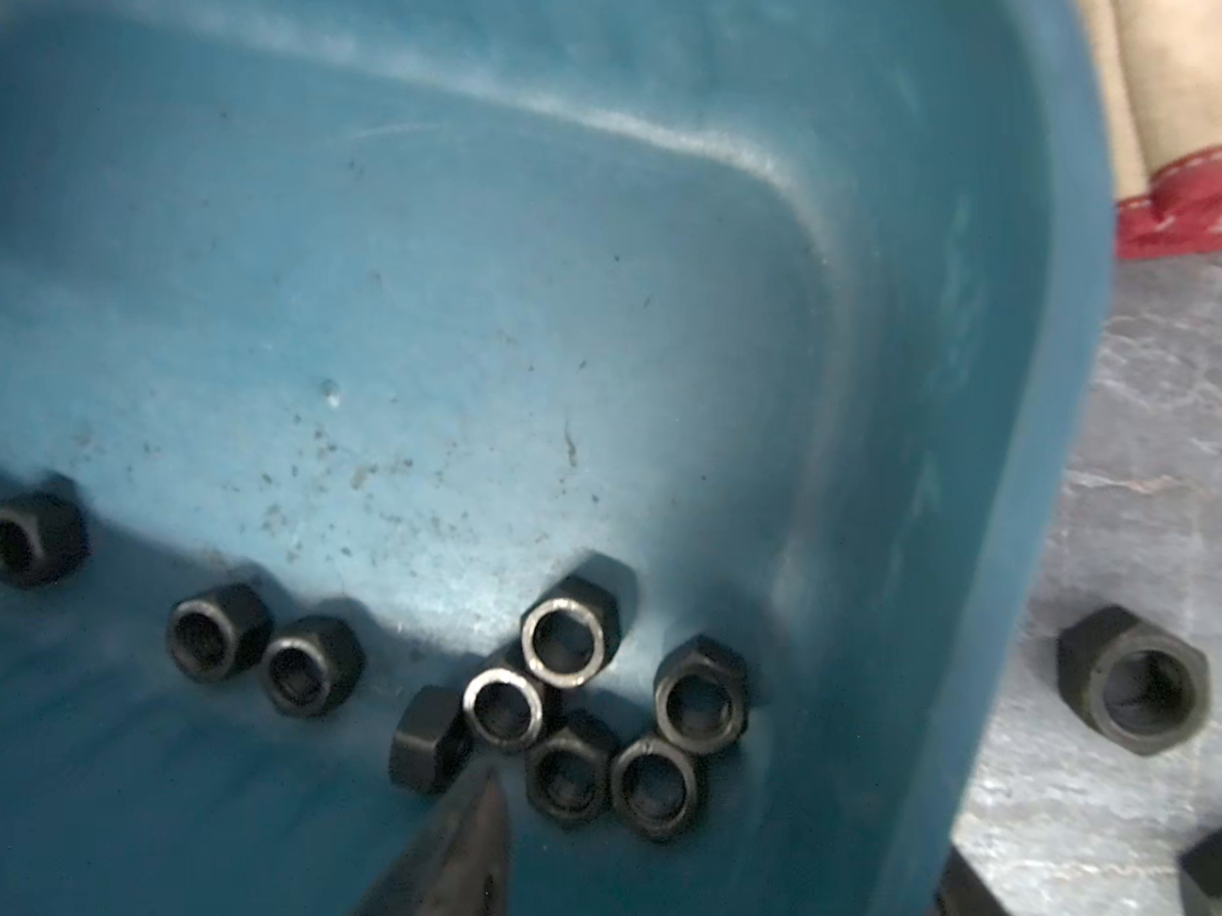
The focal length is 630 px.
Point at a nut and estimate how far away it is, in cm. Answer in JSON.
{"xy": [1130, 672], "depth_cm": 11.9}
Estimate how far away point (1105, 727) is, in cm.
11.4
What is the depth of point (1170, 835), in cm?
12.2
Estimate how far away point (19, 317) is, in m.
0.144
